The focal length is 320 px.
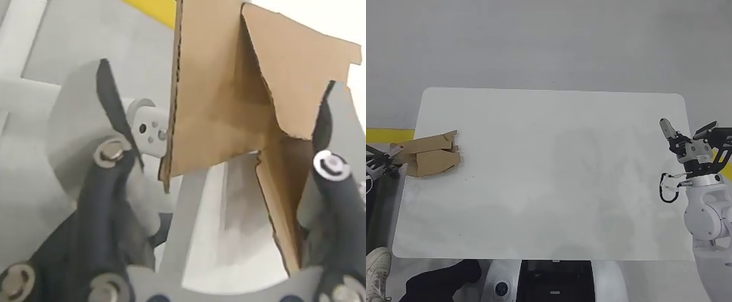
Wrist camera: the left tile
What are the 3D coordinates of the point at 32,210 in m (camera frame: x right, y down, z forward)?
(-0.303, 0.117, 0.717)

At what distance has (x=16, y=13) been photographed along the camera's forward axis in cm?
58.9

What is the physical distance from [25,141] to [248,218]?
1.977ft

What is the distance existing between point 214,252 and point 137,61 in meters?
0.726

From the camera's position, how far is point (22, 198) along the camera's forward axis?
2.294 feet

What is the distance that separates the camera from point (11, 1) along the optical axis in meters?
0.589

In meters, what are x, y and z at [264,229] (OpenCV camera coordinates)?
(0.053, 0.051, 0.212)

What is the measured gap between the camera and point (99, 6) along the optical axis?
0.717 m

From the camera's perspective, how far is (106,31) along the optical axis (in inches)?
29.29

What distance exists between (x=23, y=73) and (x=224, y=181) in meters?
0.602

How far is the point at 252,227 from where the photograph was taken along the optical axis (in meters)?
0.198

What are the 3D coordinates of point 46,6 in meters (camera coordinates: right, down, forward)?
(-0.277, -0.287, 0.630)

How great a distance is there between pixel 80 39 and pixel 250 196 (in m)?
0.641

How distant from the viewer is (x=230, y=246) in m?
0.185

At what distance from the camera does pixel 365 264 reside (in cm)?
6.6

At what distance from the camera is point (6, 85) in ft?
1.875
